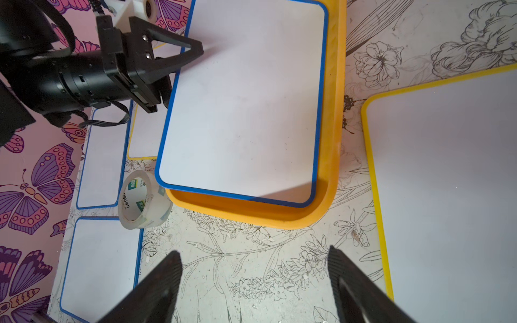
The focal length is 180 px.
If the gripper slid straight sideways into the tape roll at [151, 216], which side of the tape roll, as the camera sees it, would take the hit, left or right?
Right
If the frame stays fixed, which way must the picture move to put the tape roll in the centre, left or right?
Right
